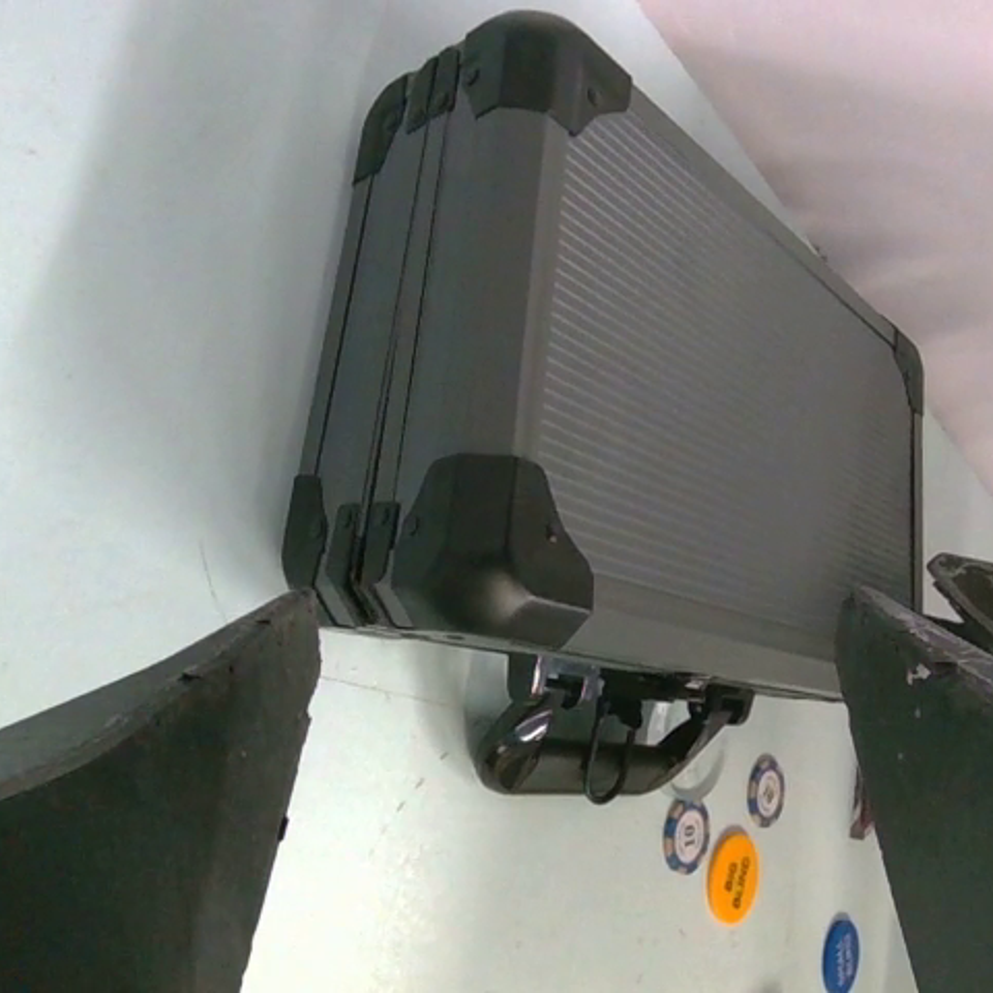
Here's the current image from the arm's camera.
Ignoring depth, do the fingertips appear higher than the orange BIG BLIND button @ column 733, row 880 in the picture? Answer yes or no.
Yes
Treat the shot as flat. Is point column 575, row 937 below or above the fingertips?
Below
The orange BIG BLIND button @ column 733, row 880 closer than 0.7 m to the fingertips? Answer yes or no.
Yes
